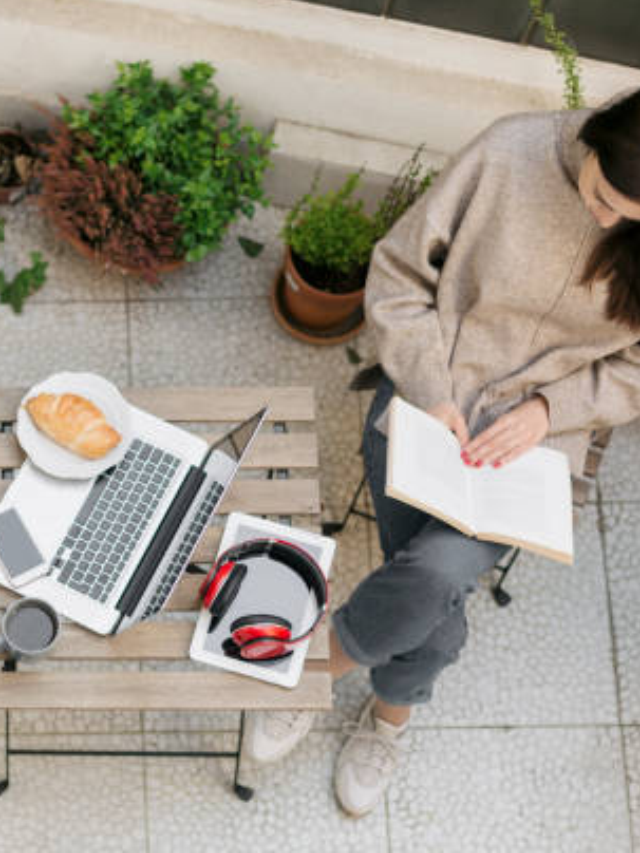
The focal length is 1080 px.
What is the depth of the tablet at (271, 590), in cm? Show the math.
Endpoints: (284, 523), (240, 676)
Actual size ≈ 30.8 cm
Size in the image = sqrt((284 - 240)^2 + (676 - 523)^2) = 159 px
Distance from the camera = focal length * actual size / size in the image = 1080 * 30.8 / 159 = 209.2 cm
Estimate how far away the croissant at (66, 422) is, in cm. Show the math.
Endpoints: (29, 397), (116, 448)
Actual size ≈ 19.7 cm
Size in the image = sqrt((116 - 29)^2 + (448 - 397)^2) = 101 px
Distance from the camera = focal length * actual size / size in the image = 1080 * 19.7 / 101 = 210.7 cm
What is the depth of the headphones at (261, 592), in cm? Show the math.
Endpoints: (200, 600), (328, 600)
Actual size ≈ 24.4 cm
Size in the image = 328 - 200 = 128 px
Distance from the camera = focal length * actual size / size in the image = 1080 * 24.4 / 128 = 205.9 cm
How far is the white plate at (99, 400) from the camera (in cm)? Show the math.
Endpoints: (14, 424), (130, 424)
Actual size ≈ 23.0 cm
Size in the image = 130 - 14 = 116 px
Distance from the camera = focal length * actual size / size in the image = 1080 * 23.0 / 116 = 214.1 cm
